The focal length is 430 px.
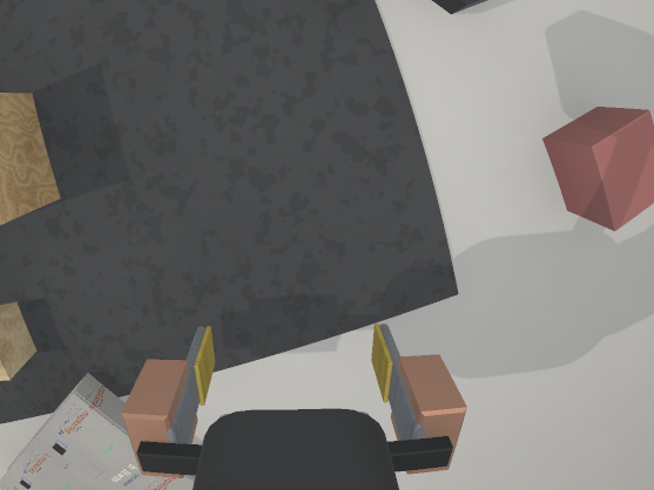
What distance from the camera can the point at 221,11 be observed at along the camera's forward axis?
0.139 m

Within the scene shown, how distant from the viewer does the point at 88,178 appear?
0.500ft

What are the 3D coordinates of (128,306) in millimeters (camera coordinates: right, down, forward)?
(-86, 26, 170)

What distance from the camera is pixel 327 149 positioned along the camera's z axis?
158 millimetres

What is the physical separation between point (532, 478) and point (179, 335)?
0.778 ft

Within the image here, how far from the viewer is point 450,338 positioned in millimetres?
189

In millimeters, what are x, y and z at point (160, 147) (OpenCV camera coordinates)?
(-63, -38, 152)

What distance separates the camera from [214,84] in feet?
0.484

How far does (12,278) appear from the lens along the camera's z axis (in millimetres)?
161

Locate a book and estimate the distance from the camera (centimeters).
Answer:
(94, 478), 17.8 centimeters

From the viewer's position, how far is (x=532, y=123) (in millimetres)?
163

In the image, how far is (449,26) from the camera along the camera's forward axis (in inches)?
5.89

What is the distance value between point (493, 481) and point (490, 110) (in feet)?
0.702

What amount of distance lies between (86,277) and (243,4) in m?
0.130

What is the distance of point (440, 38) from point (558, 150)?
0.066m

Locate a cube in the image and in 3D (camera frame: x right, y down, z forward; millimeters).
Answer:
[608,164], at (105, -31, 134)
